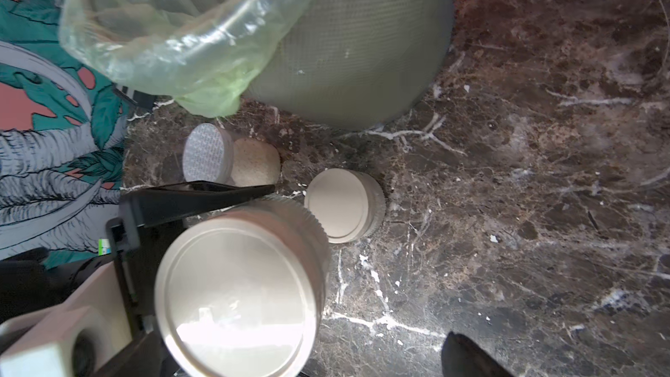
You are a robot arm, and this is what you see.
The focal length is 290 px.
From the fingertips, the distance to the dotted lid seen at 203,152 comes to thirty-two centimetres.
